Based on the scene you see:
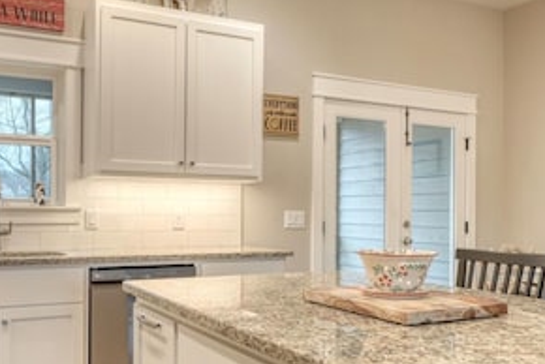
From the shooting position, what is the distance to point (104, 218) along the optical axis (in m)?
3.56

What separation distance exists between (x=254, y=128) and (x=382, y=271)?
7.86ft

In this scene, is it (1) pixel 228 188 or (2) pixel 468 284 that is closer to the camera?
(2) pixel 468 284

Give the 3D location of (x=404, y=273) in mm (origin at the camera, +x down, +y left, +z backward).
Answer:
(219, -311, -1425)

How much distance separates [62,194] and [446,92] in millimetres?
3116

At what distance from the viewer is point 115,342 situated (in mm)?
3004

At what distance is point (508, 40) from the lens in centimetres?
525

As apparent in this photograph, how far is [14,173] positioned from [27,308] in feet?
3.00

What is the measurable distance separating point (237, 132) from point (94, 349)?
1.53 metres

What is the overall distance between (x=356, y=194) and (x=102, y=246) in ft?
6.41

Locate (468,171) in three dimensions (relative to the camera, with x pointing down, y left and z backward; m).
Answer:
(-0.07, -1.60, -5.03)

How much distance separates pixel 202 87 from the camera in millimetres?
3569

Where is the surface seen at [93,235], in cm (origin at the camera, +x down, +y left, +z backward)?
(33, 108, -351)

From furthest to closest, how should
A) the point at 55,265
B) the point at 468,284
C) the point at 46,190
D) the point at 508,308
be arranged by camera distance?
the point at 46,190 → the point at 55,265 → the point at 468,284 → the point at 508,308

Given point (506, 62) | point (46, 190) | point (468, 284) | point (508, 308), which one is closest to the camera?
point (508, 308)

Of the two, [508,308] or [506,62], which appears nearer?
[508,308]

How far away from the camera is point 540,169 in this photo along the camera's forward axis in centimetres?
490

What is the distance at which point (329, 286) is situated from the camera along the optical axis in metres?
1.81

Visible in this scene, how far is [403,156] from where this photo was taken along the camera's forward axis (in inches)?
187

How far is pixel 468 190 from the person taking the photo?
501 centimetres

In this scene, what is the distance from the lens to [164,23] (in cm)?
347

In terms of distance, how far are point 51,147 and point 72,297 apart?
998 millimetres
